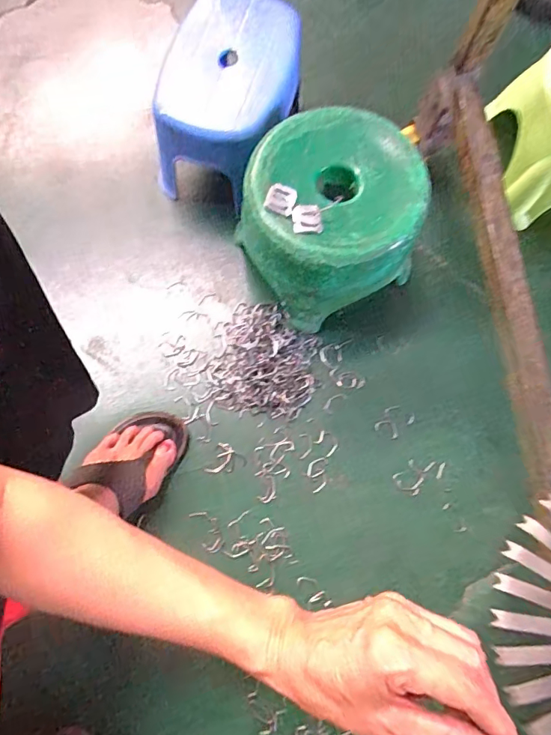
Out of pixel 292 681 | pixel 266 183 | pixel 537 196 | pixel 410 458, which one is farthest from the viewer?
pixel 537 196

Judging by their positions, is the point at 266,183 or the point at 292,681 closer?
the point at 292,681

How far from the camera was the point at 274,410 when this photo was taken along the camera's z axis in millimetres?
618

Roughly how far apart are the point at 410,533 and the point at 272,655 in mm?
364

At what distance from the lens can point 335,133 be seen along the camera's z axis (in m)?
0.57

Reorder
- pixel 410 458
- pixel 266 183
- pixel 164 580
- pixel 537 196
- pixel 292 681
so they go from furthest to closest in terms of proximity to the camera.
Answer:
1. pixel 537 196
2. pixel 410 458
3. pixel 266 183
4. pixel 164 580
5. pixel 292 681

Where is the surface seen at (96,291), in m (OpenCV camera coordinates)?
(-0.255, -0.107, 0.662)

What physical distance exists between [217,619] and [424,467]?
41.3 centimetres

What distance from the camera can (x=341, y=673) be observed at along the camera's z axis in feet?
0.78

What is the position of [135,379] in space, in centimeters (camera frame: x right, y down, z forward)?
(-18.9, 1.7, 62.2)

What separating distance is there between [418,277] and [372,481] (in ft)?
0.99

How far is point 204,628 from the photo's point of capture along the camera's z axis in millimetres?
271

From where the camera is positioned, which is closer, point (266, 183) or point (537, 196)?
point (266, 183)

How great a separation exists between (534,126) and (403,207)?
26.5 cm

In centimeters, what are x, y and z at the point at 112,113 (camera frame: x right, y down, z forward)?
(-26.9, -41.7, 77.5)

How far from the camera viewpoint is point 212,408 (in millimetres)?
617

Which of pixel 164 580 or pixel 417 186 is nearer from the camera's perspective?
pixel 164 580

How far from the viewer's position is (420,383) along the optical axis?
64.3cm

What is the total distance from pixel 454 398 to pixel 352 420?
143 millimetres

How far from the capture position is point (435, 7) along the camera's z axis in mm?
1051

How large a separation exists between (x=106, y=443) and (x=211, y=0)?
1.966 feet

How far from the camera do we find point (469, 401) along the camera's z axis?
640mm

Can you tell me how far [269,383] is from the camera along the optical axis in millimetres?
618
